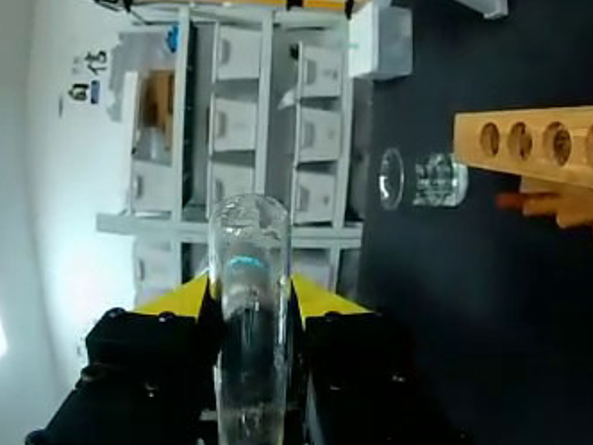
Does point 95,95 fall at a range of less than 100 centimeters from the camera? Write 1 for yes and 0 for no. 0
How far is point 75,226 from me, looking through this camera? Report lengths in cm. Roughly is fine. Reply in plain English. Point 75,226 appears at a camera distance of 235 centimeters.
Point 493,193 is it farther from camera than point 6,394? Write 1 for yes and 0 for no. 0
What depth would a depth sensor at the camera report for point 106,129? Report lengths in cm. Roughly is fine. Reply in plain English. Seen from the camera, point 106,129 lies at a depth of 217 centimeters.
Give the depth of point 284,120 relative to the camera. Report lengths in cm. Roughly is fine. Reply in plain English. Relative to the camera, point 284,120 sits at a depth of 212 centimeters.
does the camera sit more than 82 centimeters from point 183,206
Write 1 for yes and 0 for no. 1
